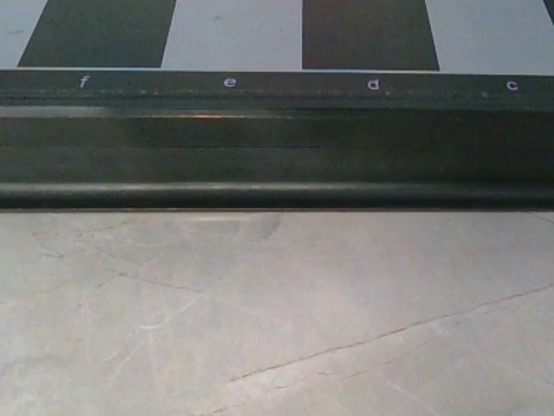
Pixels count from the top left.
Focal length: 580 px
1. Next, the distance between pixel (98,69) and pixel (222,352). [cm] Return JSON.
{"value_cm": 8.5}
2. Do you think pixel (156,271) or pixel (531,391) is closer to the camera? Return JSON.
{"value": "pixel (531,391)"}
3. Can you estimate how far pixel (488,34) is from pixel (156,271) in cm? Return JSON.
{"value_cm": 12.4}
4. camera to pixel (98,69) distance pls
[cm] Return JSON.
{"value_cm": 16.8}
